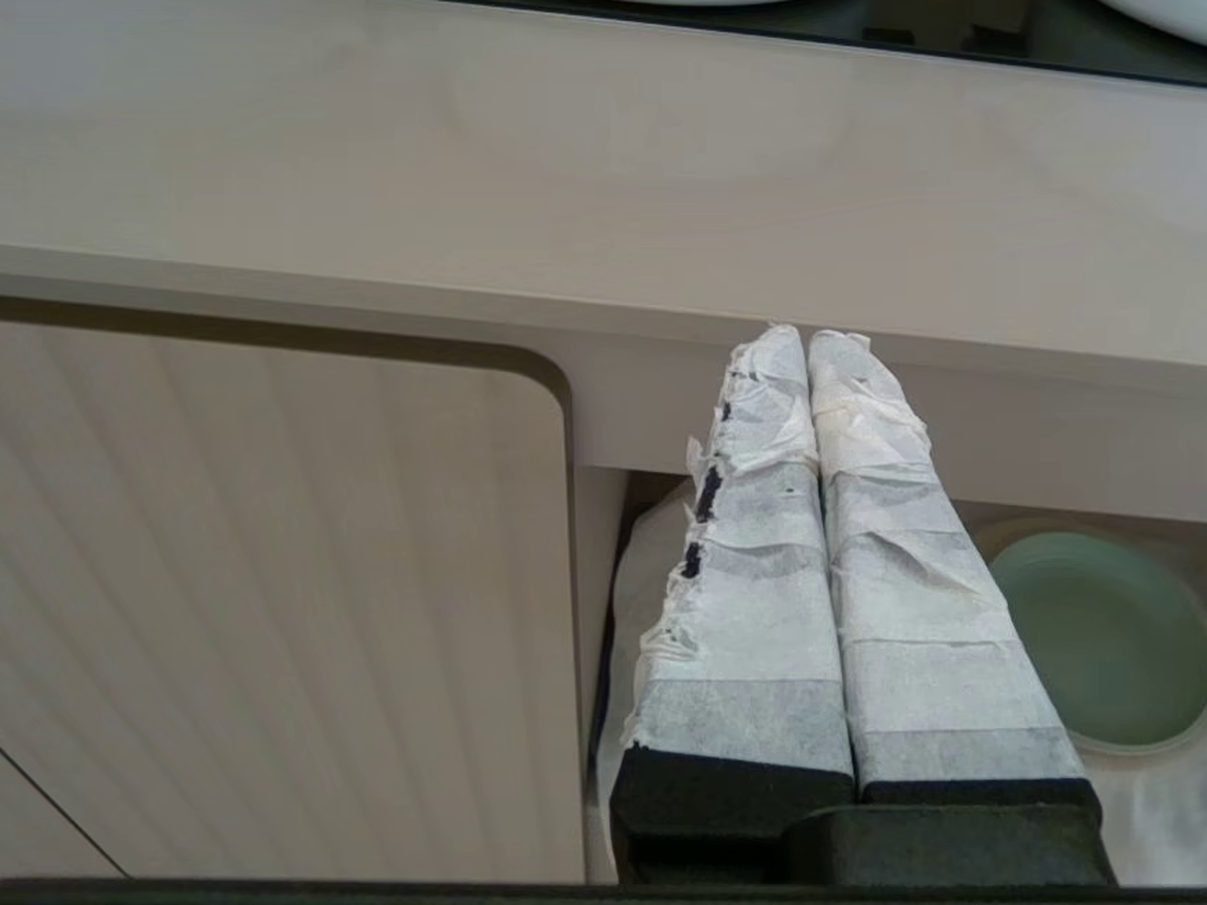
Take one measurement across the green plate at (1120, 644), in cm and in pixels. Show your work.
Real size ≈ 19.4 cm
Edge pixels: (1064, 532), (1171, 745)
Size in the image = √((1171 - 1064)² + (745 - 532)²) = 238 px
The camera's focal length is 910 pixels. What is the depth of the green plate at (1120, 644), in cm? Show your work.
Depth = focal length · real size / size in the image = 910 · 19.4 / 238 = 74.2 cm
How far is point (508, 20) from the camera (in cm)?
53.6
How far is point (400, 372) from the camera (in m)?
0.371
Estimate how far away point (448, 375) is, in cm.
37.1
